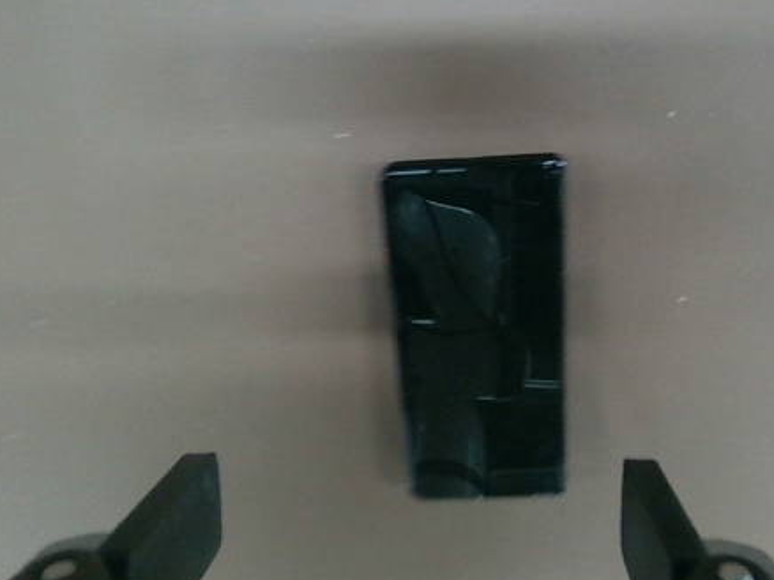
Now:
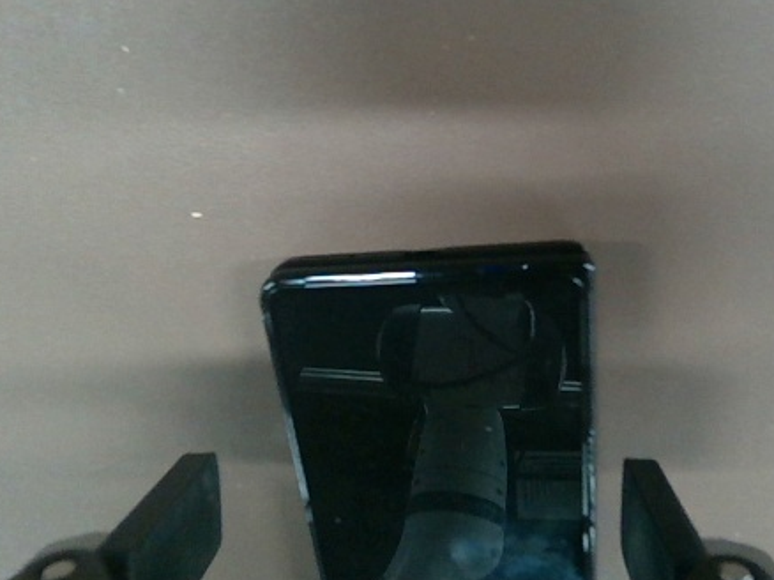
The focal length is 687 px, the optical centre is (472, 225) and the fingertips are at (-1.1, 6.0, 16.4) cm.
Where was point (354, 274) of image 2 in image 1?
[431, 170]
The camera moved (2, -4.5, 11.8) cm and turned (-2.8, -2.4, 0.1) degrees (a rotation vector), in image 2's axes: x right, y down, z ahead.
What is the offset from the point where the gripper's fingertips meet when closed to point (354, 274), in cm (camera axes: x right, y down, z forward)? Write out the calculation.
In image 1: (431, 170)
Lens distortion: small
Corrected for the turn = (431, 170) rotated by (2.8, 2.4, -0.1) degrees = (460, 136)
Parallax in y = 136 - 274 = -138 px
Pixels from centre = 136 - 225 = -89 px
Depth = (focal length · move down - pixels from centre · move ahead) / parallax = (687 · (-4.5) - (-89) · 11.8) / (-138) = (-3091.5 - (-1050.2)) / (-138) = -2041.3 / (-138) = 14.8 cm
Right of the camera = (x - centre x) · depth / focal length = (354 - 472) · 14.8 / 687 = -2.5 cm
Down from the camera = (y - centre y) · depth / focal length = (274 - 225) · 14.8 / 687 = 1.1 cm
From the fingertips = (right, down, depth) - fingertips = (-2.5, 1.1, 14.8) - (-1.1, 6.0, 16.4) = (-1.4, -4.9, -1.6) cm
Between the fingers? no
